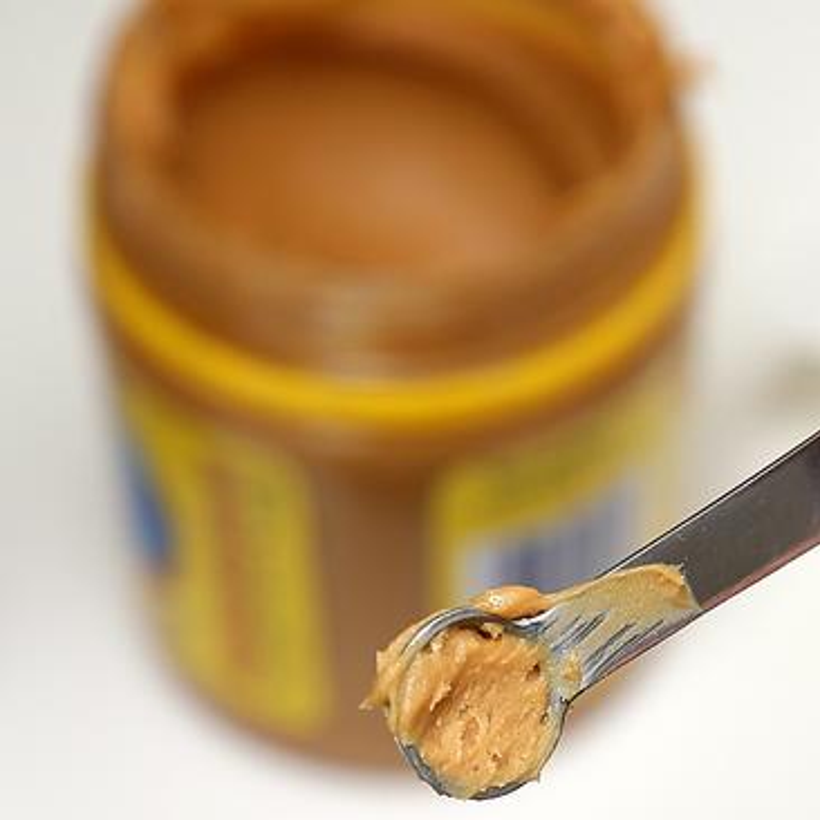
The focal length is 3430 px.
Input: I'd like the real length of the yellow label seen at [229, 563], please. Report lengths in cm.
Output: 4.9
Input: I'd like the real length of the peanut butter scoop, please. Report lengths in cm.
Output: 3.0
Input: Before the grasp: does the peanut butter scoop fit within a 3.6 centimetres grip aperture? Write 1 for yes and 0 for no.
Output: 1
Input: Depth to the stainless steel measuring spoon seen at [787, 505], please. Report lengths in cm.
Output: 31.0
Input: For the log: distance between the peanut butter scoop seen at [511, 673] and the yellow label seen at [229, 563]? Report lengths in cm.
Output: 12.2
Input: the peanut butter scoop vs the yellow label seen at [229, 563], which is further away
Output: yellow label
